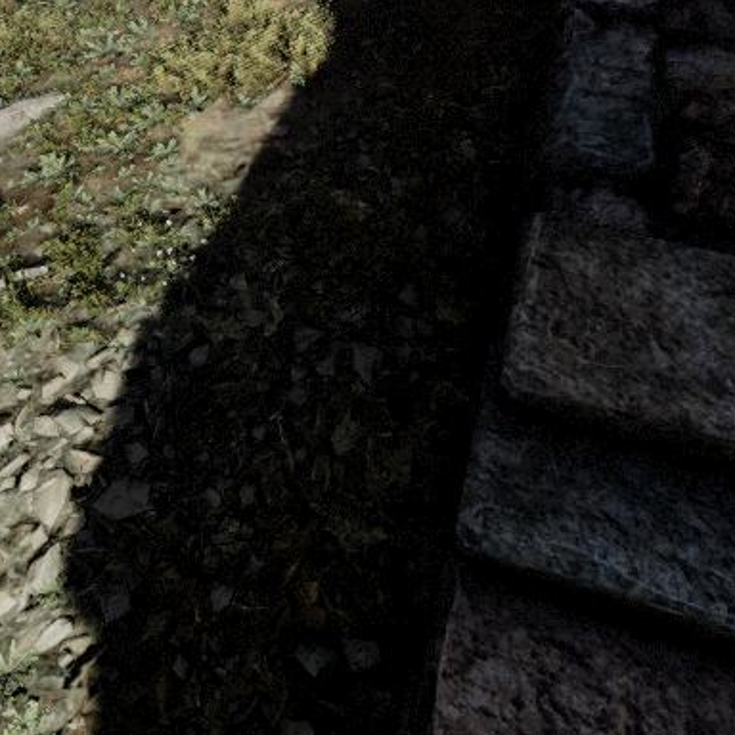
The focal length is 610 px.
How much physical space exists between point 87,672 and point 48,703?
0.19m

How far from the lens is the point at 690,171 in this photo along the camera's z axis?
109 inches

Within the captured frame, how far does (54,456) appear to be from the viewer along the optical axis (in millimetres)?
3526

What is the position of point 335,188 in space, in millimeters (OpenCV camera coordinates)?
(-222, -1289, 4188)

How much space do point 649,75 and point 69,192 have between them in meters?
3.87

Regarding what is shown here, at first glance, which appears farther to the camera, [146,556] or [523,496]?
[146,556]

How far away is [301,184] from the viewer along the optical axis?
423cm

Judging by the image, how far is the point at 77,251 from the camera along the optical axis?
4065 mm

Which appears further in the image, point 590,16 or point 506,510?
point 590,16

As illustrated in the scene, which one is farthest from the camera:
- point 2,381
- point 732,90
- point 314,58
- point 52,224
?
point 314,58

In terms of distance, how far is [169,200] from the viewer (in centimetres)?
420

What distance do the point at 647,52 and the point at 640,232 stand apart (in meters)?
1.37

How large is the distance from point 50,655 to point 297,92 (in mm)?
3955

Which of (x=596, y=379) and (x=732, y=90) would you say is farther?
(x=732, y=90)

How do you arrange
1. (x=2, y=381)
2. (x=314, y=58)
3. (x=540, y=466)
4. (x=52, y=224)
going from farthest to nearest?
(x=314, y=58), (x=52, y=224), (x=2, y=381), (x=540, y=466)

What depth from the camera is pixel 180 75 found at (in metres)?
4.52

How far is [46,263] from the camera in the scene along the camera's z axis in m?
4.04

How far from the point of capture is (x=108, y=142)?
176 inches

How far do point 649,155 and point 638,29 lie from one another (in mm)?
1170

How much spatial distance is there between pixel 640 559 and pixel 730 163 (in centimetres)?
188

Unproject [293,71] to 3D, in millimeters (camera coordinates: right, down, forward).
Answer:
(-596, -2412, 4641)

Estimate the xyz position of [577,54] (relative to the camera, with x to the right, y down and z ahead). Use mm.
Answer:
(1098, -1643, 2986)

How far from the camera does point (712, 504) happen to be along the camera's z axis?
2340 mm
